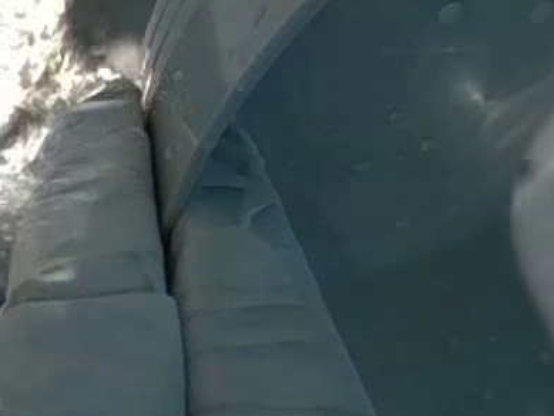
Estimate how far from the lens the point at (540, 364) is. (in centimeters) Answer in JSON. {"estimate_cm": 21.4}
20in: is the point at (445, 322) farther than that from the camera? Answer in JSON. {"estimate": false}
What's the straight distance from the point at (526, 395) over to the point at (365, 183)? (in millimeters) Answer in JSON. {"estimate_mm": 56}
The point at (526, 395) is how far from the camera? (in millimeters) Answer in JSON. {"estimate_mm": 212}
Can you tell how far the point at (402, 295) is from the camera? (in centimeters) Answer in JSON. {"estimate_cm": 21.6}
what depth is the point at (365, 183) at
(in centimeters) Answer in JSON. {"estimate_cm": 20.9}
